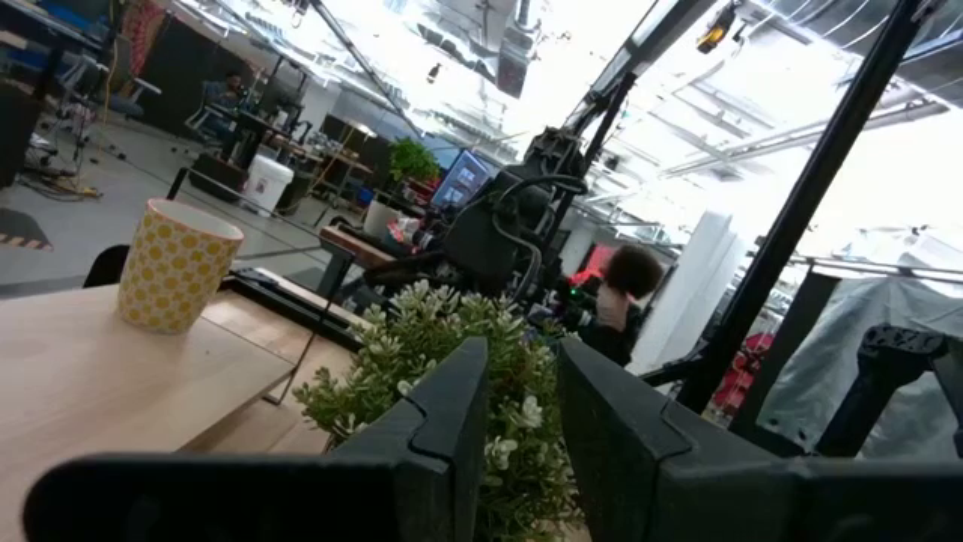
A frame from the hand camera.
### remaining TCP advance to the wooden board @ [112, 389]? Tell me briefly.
It's 19.9 centimeters.

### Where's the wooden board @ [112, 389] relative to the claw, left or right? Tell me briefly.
For the wooden board @ [112, 389], it's left.

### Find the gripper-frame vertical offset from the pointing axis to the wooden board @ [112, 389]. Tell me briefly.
13.9 centimeters down in the tool frame.

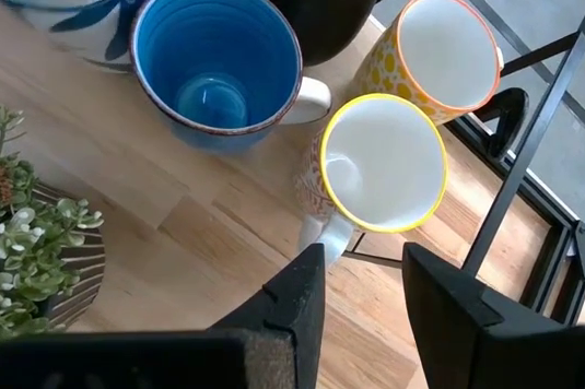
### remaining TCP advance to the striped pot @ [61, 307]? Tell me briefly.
It's 4.4 centimeters.

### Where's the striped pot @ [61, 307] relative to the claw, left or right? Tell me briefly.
For the striped pot @ [61, 307], it's left.

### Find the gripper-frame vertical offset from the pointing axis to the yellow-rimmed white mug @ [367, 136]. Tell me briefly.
1.0 centimeters up in the tool frame.

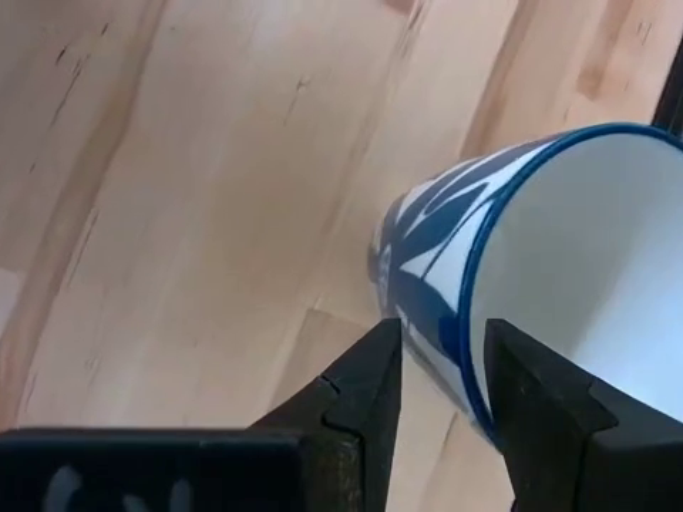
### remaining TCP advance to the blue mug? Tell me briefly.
It's 3.6 centimeters.

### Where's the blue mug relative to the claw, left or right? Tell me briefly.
For the blue mug, it's right.

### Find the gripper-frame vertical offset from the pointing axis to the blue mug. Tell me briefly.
1.5 centimeters up in the tool frame.

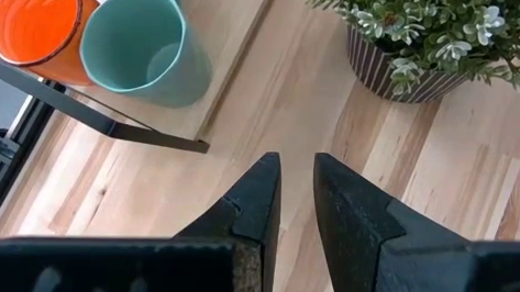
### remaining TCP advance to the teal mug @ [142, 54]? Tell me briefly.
It's 24.9 centimeters.

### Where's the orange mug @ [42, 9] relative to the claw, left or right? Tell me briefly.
For the orange mug @ [42, 9], it's left.

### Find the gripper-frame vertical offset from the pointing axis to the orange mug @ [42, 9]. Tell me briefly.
3.1 centimeters up in the tool frame.

